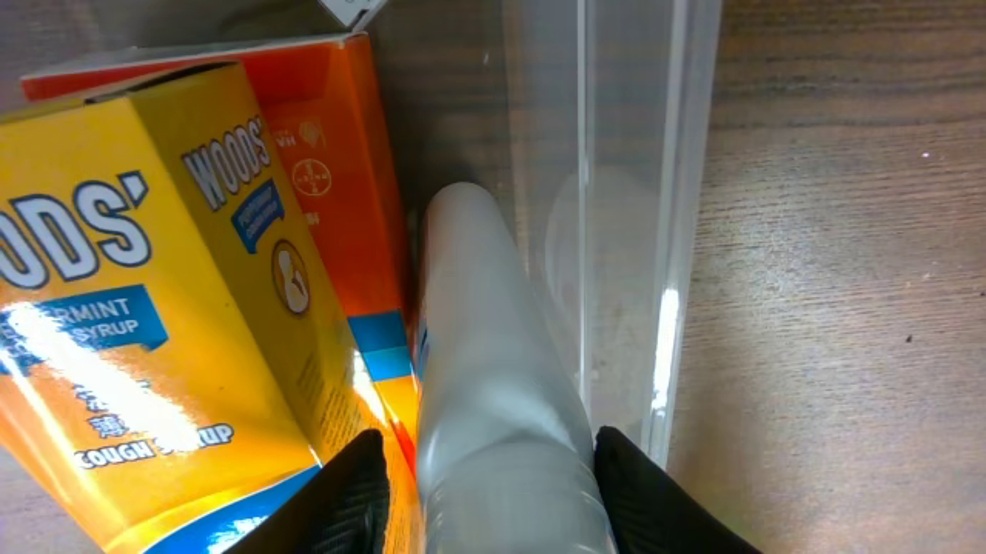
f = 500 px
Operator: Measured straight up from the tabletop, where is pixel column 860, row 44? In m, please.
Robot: 0.000
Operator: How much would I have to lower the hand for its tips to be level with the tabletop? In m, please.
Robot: 0.091
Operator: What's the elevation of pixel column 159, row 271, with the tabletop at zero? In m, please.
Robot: 0.084
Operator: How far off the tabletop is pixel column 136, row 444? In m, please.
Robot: 0.086
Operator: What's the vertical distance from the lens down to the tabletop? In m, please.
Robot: 0.157
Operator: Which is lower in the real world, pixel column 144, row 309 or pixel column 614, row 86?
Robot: pixel column 614, row 86
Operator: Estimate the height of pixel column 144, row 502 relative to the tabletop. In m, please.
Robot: 0.086
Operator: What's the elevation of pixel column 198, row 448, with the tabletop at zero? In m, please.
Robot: 0.086
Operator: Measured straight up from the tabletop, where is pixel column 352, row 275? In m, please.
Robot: 0.044
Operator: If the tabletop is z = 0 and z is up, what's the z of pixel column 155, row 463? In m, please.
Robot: 0.086
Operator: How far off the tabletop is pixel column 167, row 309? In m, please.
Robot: 0.084
